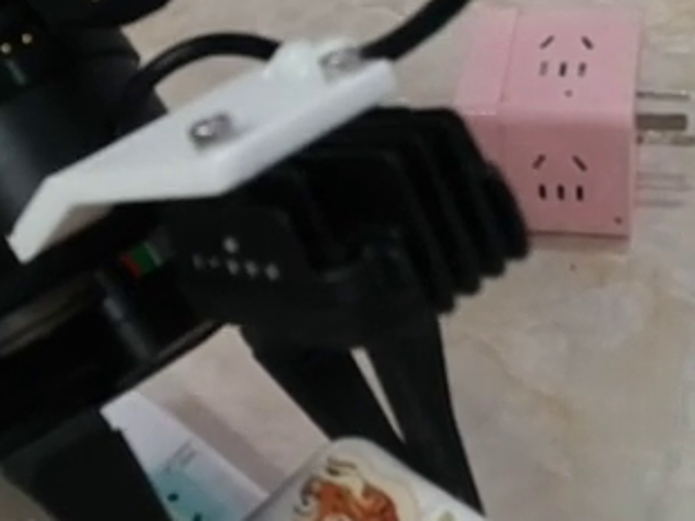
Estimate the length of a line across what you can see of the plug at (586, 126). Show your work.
Real size ≈ 8.2 cm
Endpoints: (514, 9), (636, 207)
Size in pixels = √((636 − 514)² + (207 − 9)²) = 233 px
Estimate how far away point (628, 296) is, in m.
0.377
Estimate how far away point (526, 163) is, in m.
0.379
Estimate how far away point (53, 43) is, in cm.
22.9
